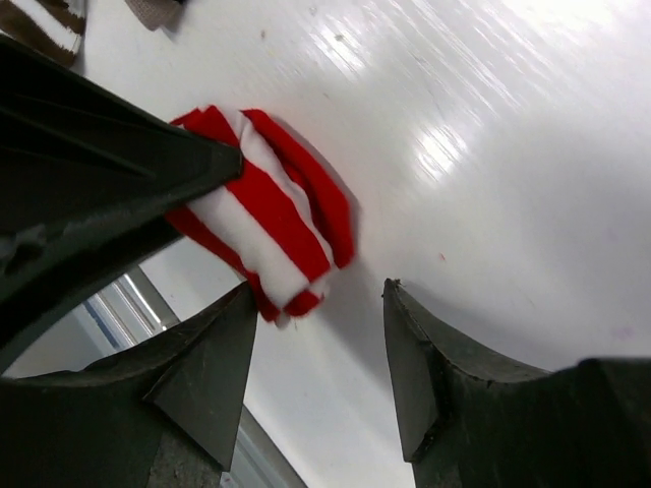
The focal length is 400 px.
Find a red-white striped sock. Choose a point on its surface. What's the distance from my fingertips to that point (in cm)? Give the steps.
Where the fingertips would meet: pixel (319, 291), depth ≈ 14.9 cm
Red-white striped sock: pixel (277, 223), depth ≈ 13.6 cm
Forward = object depth - fingertip depth = 13.6 - 14.9 = -1.3 cm
Right of the fingertips ≈ -1.4 cm
Down from the fingertips ≈ -2.5 cm
Total distance = sqrt(forward^2 + right^2 + down^2) = sqrt((-1.3)^2 + (-1.4)^2 + (-2.5)^2) = 3.1 cm
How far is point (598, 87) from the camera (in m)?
0.105
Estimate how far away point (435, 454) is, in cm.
7.4
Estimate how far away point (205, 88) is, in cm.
17.6
